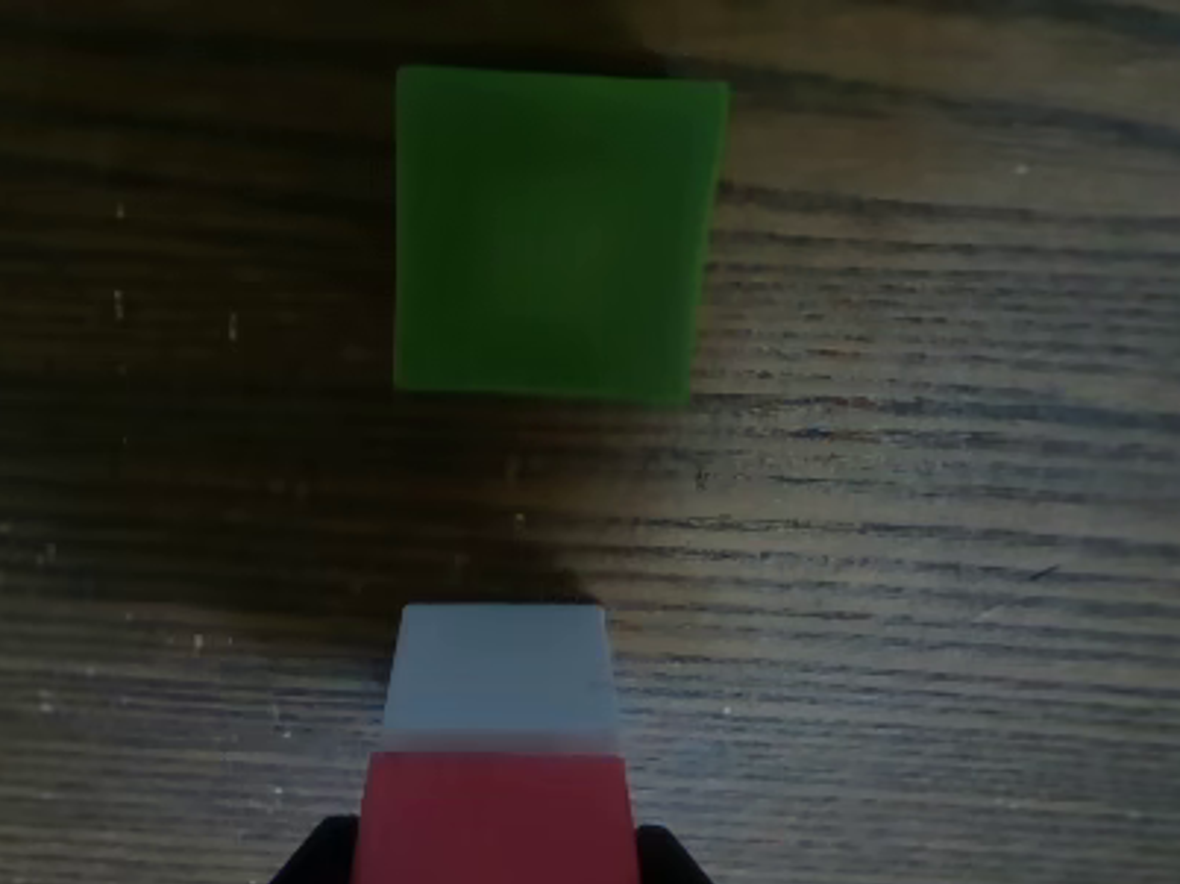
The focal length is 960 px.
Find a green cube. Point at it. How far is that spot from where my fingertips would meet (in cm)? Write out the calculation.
Where the fingertips would meet: pixel (483, 883), depth: about 9.6 cm
Green cube: pixel (556, 165), depth: about 7.6 cm
Forward = object depth - fingertip depth = 7.6 - 9.6 = -2.0 cm
Right of the fingertips: about 0.6 cm
Down from the fingertips: about -6.5 cm
Straight-line distance = sqrt(forward^2 + right^2 + down^2) = sqrt((-2.0)^2 + 0.6^2 + (-6.5)^2) = 6.8 cm
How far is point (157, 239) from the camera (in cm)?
10.3
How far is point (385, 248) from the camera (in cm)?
10.3
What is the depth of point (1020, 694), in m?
0.127
